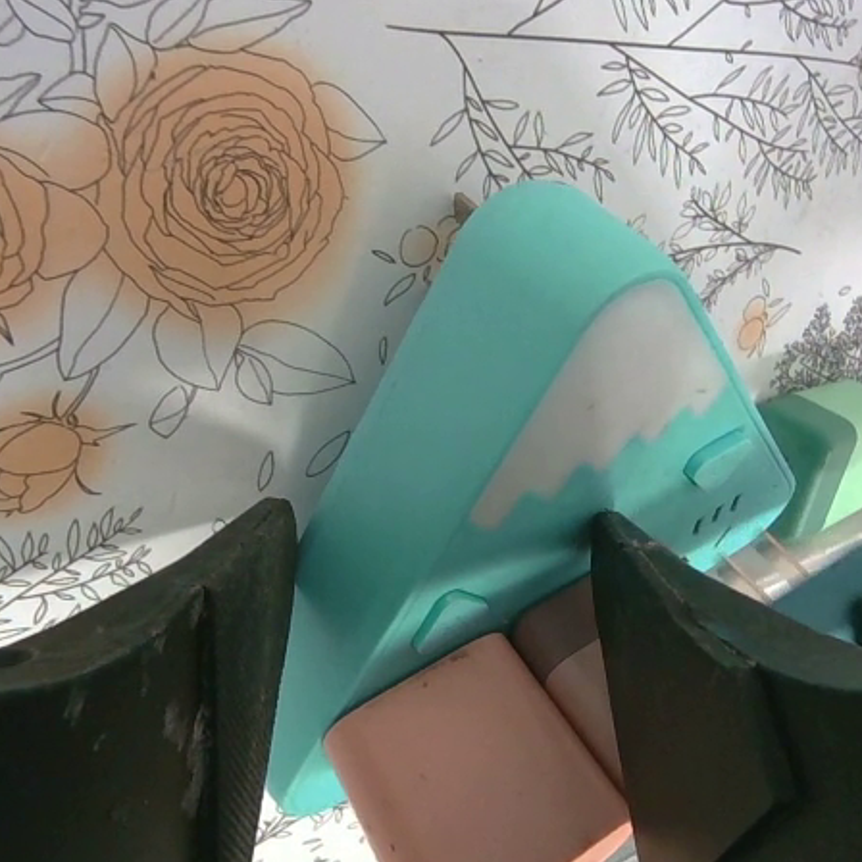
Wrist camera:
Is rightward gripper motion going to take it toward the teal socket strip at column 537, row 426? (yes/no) Yes.
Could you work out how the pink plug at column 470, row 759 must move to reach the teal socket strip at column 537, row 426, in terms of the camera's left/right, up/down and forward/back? Right by 0.4 in; up by 2.3 in; back by 0.6 in.
